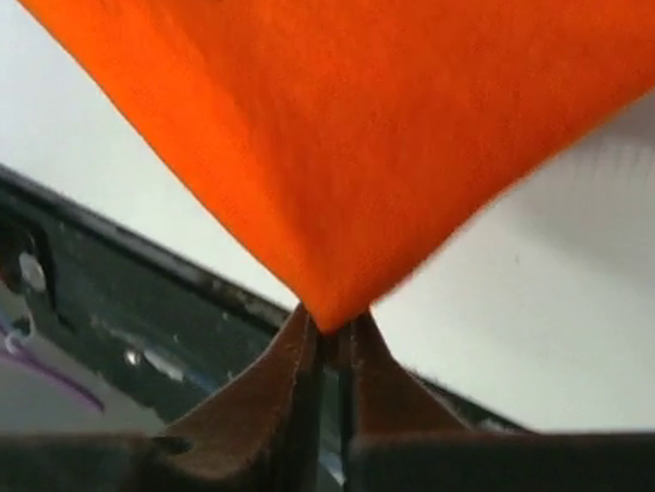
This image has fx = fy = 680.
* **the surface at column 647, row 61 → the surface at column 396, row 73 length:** 1.8in
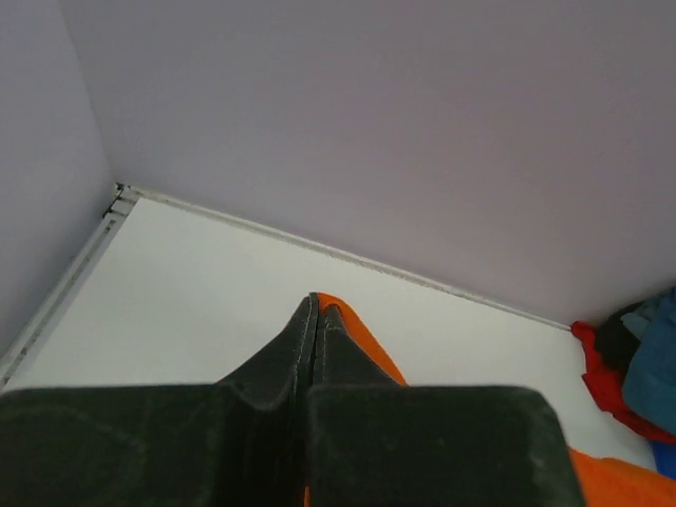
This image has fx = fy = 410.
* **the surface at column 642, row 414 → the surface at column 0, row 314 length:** 36.7in
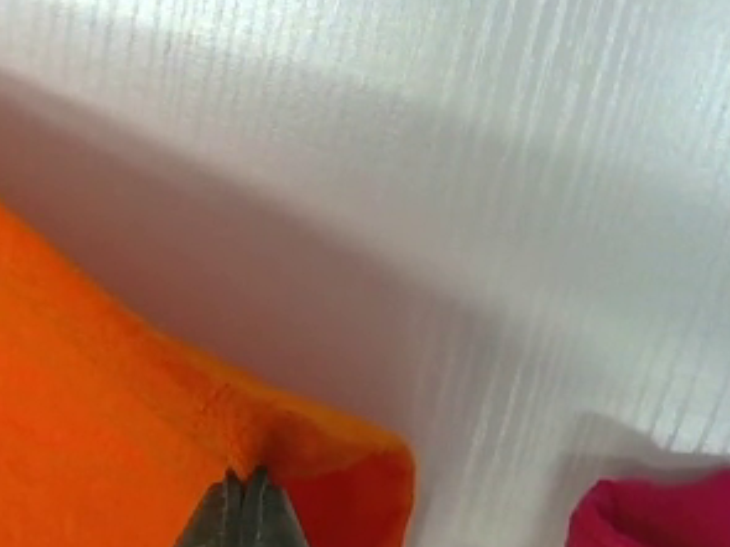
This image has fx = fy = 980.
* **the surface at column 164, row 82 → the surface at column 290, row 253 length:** 1.8in
